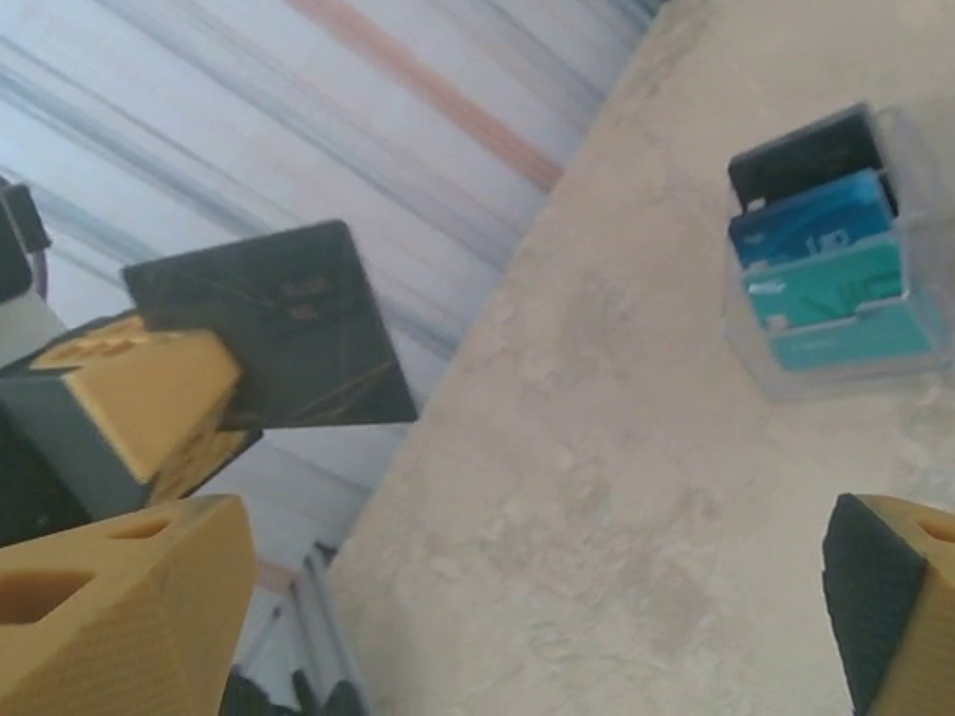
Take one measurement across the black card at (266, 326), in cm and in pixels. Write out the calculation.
Actual size ≈ 5.2 cm
Opposite edges: (247, 241), (289, 425)
Size in pixels = √((289 − 247)² + (425 − 241)²) = 189 px
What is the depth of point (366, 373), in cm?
18.2
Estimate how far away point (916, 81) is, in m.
0.446
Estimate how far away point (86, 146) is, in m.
0.653
